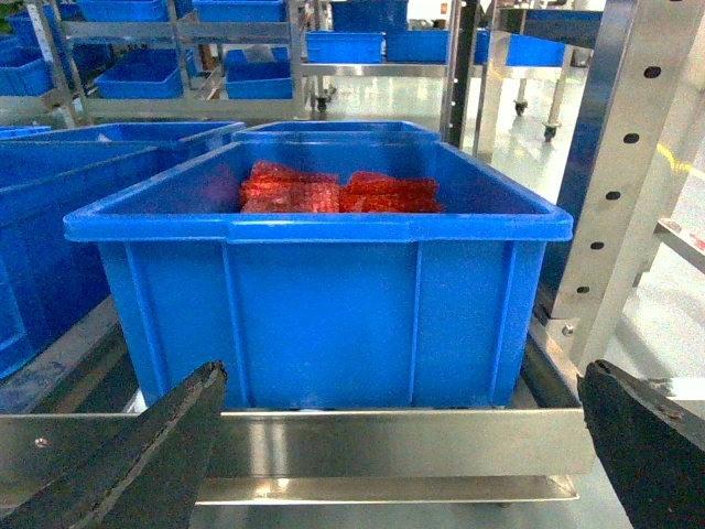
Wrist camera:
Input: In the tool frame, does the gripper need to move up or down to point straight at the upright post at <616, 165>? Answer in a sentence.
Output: To aim directly at the upright post at <616, 165>, the end effector must shift, in its own frame, down.
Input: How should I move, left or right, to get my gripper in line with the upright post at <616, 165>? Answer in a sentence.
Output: The upright post at <616, 165> is positioned to the gripper's right.
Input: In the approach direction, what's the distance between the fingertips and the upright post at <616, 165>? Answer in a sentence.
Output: The gripper's remaining advance to be level with the upright post at <616, 165> is 29.1 cm.
